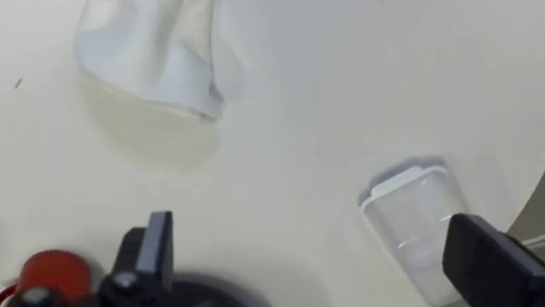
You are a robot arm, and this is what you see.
Input: Can you tell how far the spot at pixel (x=415, y=109) is from the camera? Use inches. A rough figure will do. Write numbers in words.
Output: twenty inches
Input: Can you tell how far the spot at pixel (x=525, y=279) is from the camera? Use inches. A rough figure will do. Write numbers in words.
Output: five inches
Input: Can you tell how far the spot at pixel (x=168, y=256) is from the camera? Use inches. A rough figure will do. Write numbers in words.
Output: five inches
Input: Can you tell how far the spot at pixel (x=240, y=68) is from the camera? Use inches. A rough figure will do. Write numbers in words.
Output: eighteen inches
Input: Can you tell how far the spot at pixel (x=399, y=143) is from the camera? Use inches. A rough figure will do. Write numbers in words.
Output: twenty-one inches
Input: Can you tell how far the spot at pixel (x=382, y=92) is from the camera? Use inches. A rough figure will do. Write numbers in words.
Output: twenty inches
Input: Tell me how far into the scene the spot at pixel (x=473, y=13) sits, measured from the camera. Use inches. A rough figure will do. Write numbers in words.
Output: nineteen inches
Input: Estimate the true distance between the spot at pixel (x=473, y=13) and the spot at pixel (x=168, y=256). Use inches. A rough figure will do. Write numbers in words.
Output: seventeen inches
